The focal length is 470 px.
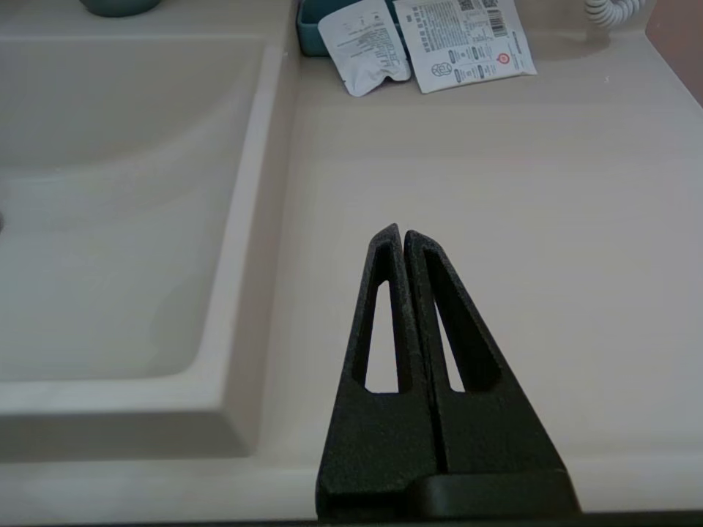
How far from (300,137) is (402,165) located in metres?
0.094

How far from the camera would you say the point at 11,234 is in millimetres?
423

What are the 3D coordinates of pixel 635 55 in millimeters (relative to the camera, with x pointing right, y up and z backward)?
(296, 216, -470)

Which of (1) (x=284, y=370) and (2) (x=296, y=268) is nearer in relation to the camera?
(1) (x=284, y=370)

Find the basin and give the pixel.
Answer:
[84, 219]

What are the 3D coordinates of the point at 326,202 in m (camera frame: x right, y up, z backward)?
(-0.019, 0.046, -0.358)

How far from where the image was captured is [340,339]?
28.9 cm

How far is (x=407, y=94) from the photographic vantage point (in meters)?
0.436

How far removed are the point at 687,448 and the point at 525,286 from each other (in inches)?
4.88

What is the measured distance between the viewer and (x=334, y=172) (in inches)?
14.86

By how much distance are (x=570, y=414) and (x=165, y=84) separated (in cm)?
41.1

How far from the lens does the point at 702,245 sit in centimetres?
32.0

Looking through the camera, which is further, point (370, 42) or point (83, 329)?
point (370, 42)

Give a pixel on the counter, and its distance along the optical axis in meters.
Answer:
(523, 184), 0.362 meters

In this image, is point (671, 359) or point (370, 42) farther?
point (370, 42)

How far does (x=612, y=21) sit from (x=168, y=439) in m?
0.518

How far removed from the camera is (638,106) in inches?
16.48

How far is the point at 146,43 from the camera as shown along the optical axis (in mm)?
404

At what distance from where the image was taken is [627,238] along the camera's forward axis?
326mm
